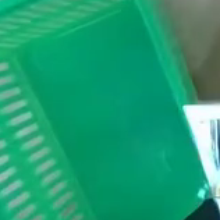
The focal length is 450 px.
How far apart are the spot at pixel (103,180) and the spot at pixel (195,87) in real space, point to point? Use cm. 7.8 cm
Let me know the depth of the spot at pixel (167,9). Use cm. 22.6 cm
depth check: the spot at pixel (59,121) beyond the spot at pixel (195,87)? yep
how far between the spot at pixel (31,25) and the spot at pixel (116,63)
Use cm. 4.4 cm
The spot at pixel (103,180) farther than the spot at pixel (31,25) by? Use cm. 4.0 cm
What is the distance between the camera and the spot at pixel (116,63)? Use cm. 24.3 cm
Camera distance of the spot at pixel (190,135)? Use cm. 23.7 cm
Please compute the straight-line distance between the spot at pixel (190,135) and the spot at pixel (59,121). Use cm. 7.5 cm
